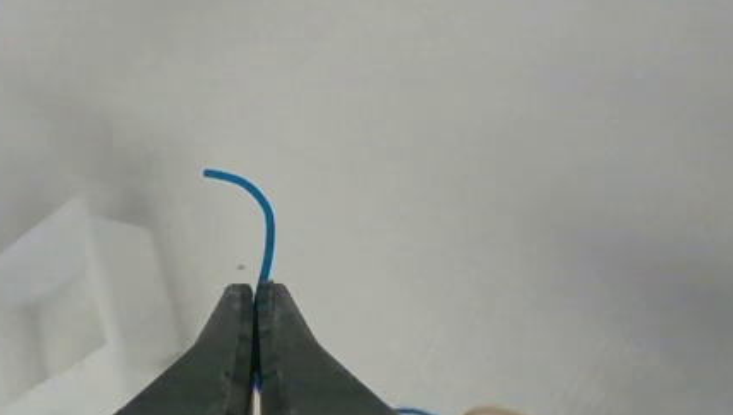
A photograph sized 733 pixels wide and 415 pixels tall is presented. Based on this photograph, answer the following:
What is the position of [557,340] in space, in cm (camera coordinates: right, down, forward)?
(9.9, 7.0, 40.6)

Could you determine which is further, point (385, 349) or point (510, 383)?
point (385, 349)

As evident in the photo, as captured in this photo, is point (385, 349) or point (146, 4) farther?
point (146, 4)

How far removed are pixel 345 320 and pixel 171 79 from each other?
25.5cm

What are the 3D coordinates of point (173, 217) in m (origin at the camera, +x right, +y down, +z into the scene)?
(-0.151, 0.007, 0.551)

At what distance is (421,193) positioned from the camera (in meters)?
0.46

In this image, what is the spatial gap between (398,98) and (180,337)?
9.16 inches

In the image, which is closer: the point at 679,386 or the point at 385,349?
the point at 679,386

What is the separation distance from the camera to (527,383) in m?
0.41

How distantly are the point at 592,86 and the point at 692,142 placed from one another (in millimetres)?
60

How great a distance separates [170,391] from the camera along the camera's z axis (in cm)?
8.7

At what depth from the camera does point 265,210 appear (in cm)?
50.8

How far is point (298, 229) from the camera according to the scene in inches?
19.52

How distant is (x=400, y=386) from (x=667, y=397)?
0.462 ft

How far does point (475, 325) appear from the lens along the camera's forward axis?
428 mm

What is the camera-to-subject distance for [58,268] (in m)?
0.54

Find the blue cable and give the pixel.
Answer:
[270,226]

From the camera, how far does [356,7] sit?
19.81 inches
